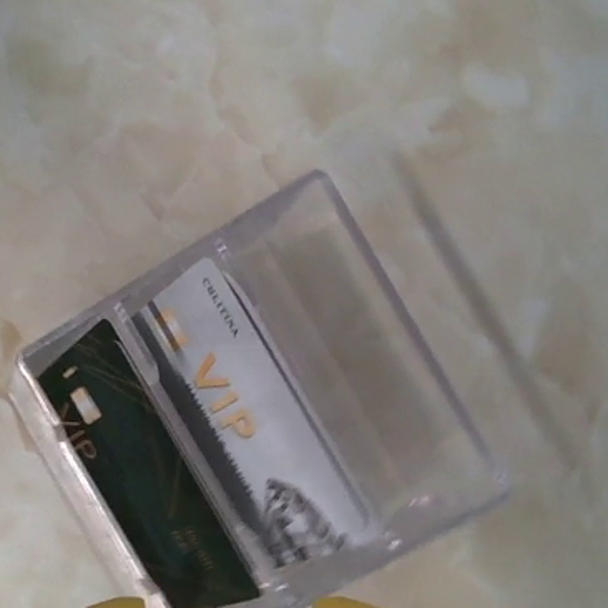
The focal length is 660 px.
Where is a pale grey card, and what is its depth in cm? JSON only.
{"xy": [253, 424], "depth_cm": 18.8}
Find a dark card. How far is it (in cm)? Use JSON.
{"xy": [158, 485], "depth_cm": 19.8}
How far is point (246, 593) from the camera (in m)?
0.190
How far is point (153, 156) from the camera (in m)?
0.237
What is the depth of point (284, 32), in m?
0.241
